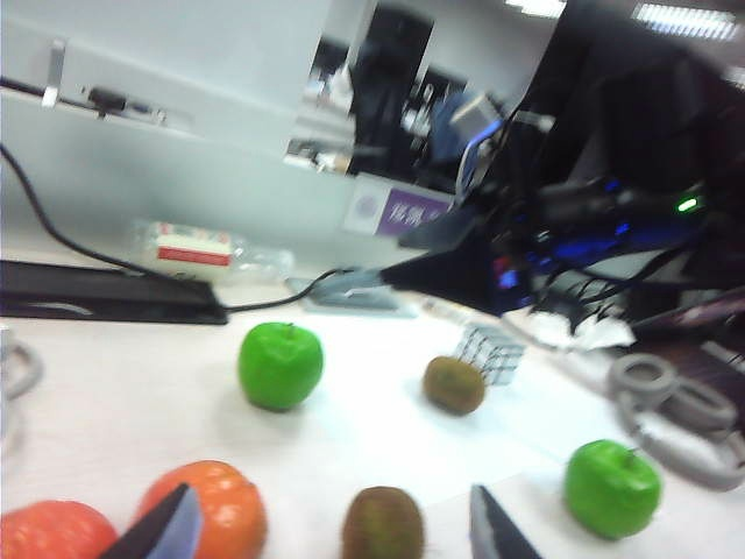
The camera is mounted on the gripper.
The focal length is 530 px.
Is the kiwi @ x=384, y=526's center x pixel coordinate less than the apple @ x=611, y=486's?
yes

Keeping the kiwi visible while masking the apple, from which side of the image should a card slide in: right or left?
right

